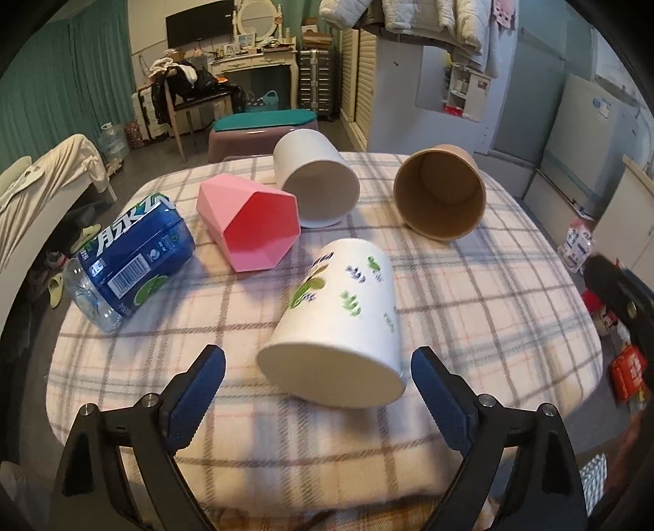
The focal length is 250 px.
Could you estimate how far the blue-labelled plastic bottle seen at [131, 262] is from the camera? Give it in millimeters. I'd estimate 145 millimeters.
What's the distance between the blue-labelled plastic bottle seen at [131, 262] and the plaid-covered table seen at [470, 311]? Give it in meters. Around 0.262 meters.
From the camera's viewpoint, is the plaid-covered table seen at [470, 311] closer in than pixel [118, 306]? no
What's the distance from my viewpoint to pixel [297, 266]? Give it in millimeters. The camera is 203 millimeters from pixel [297, 266].
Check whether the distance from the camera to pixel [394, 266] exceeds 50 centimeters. no
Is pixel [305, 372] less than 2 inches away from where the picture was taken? no
